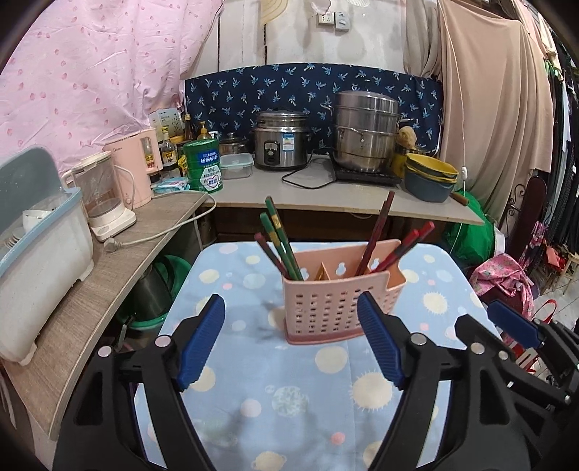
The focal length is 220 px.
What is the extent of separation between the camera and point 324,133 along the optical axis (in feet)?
3.65

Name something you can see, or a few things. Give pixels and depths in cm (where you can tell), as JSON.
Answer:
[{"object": "counter", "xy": [325, 195], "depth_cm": 74.0}, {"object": "blue dotted cloth", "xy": [296, 391], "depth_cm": 26.1}, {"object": "dish bin", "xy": [36, 253]}, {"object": "steel steamer pot", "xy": [366, 130], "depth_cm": 72.5}, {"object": "pink perforated utensil caddy", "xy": [337, 304], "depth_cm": 28.2}, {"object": "rice cooker", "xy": [282, 144], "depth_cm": 86.8}]

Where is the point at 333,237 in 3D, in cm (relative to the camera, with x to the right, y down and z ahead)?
(17.4, 0.9, 87.3)

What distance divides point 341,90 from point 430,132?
51.5cm

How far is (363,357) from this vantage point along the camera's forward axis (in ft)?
0.99

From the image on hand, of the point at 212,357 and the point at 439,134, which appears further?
the point at 439,134

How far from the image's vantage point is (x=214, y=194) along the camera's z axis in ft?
2.46

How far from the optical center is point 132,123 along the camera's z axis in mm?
678

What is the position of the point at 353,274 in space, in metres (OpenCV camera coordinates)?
(0.101, 0.061, 0.338)

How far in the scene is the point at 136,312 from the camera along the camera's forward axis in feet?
1.73

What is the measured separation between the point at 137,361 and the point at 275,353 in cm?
29.3

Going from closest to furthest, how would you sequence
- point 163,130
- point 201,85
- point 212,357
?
point 212,357, point 163,130, point 201,85

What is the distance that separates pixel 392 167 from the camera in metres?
0.97

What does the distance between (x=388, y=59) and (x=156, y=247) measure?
1.43 meters

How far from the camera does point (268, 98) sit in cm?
100.9

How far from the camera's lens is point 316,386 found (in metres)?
0.27

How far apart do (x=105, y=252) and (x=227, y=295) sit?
0.35 metres

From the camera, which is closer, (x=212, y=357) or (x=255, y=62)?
(x=212, y=357)
